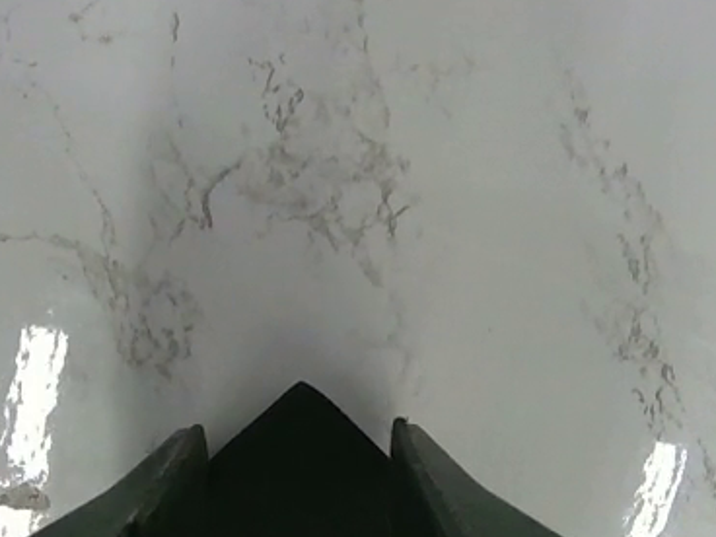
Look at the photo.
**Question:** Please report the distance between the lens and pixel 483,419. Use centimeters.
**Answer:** Looks like 16.0 centimeters.

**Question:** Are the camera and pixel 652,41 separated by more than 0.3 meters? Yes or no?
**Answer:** no

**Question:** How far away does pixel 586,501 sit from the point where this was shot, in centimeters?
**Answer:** Estimated at 16.6 centimeters.

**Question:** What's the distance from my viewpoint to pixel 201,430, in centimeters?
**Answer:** 13.6 centimeters, roughly.

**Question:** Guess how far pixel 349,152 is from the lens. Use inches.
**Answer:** I'd say 5.9 inches.

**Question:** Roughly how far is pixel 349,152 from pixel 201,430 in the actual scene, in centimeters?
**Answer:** Close to 6.0 centimeters.

